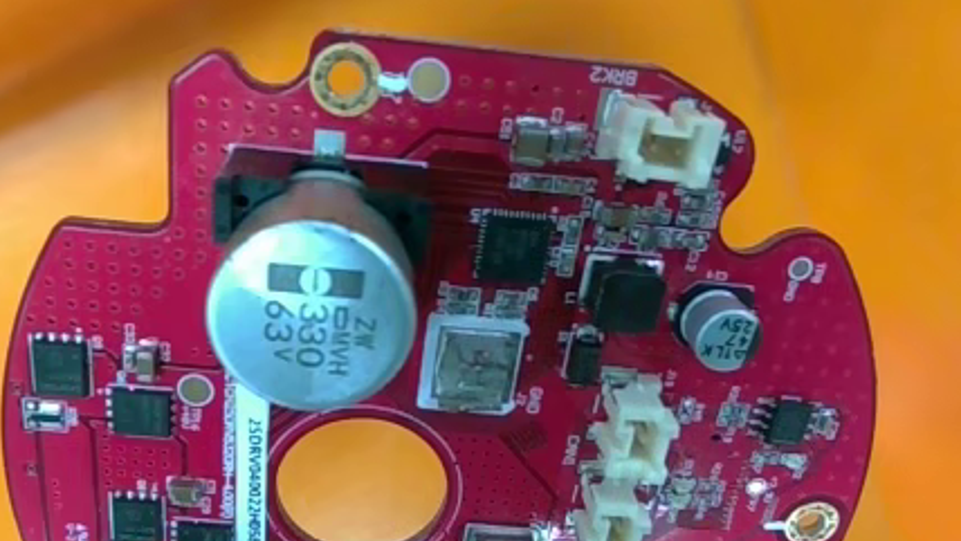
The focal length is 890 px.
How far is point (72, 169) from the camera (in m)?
0.131
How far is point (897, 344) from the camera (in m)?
0.150
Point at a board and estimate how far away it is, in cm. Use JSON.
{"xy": [445, 423], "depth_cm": 11.1}
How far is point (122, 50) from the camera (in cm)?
12.6
